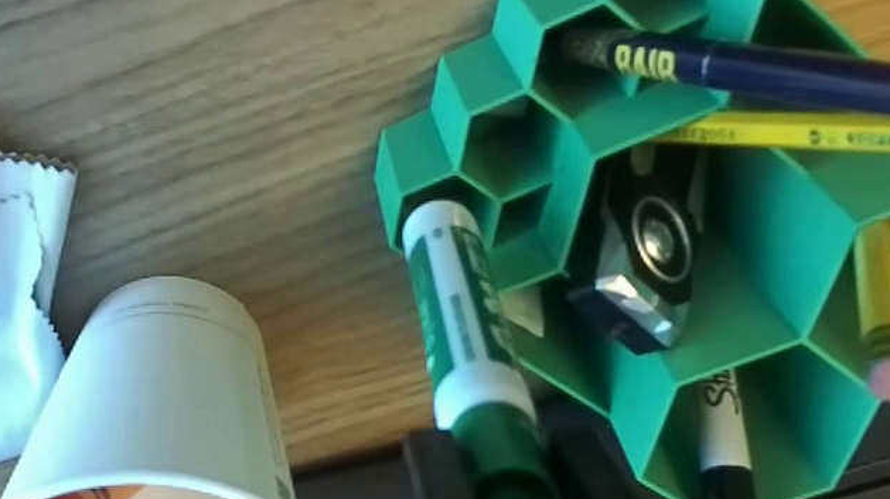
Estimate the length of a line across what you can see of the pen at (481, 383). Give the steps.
Actual span: about 1.6 cm
Opposite edges: (434, 397), (521, 372)
Span in the image = sqrt((521 - 434)^2 + (397 - 372)^2) = 91 px
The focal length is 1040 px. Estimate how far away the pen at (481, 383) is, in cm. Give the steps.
Depth = focal length * actual span / span in the image = 1040 * 1.6 / 91 = 18.3 cm
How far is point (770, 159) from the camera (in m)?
0.235
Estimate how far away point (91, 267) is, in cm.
31.0
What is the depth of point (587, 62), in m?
0.236
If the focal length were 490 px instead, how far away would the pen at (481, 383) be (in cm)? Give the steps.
Depth = focal length * actual span / span in the image = 490 * 1.6 / 91 = 8.6 cm
